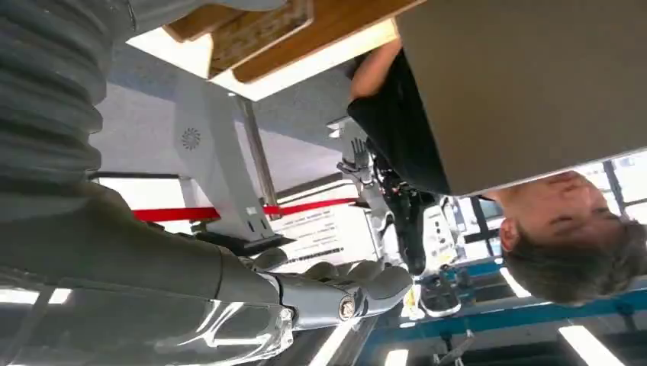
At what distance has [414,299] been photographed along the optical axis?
6.703 ft

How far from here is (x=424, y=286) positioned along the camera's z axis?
2.02 meters

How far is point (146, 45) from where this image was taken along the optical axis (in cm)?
34.1
